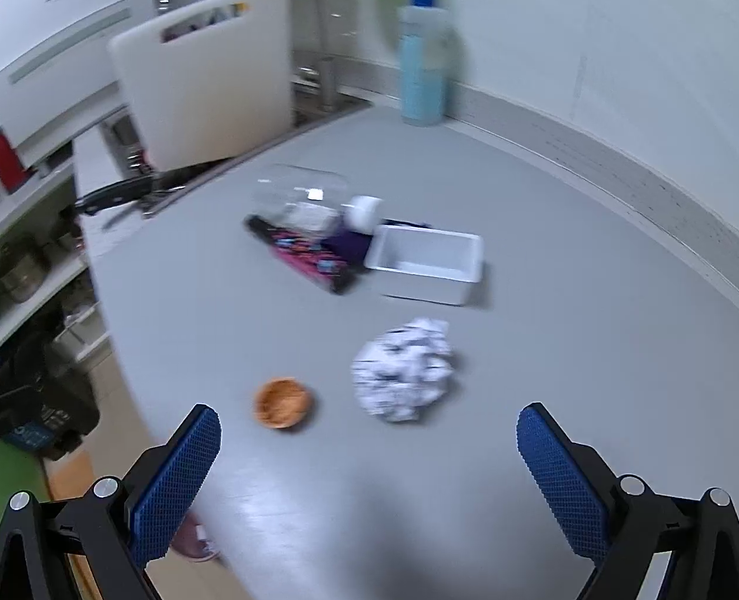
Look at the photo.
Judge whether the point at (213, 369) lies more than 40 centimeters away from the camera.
No

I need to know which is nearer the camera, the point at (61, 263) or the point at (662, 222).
The point at (662, 222)

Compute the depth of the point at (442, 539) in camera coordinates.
17.6 centimeters

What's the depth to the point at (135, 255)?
34.9 centimeters

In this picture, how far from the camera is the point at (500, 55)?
38.3 centimeters

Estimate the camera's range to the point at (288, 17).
37.9 centimeters

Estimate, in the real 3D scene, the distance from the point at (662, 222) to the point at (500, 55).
30.4 centimeters

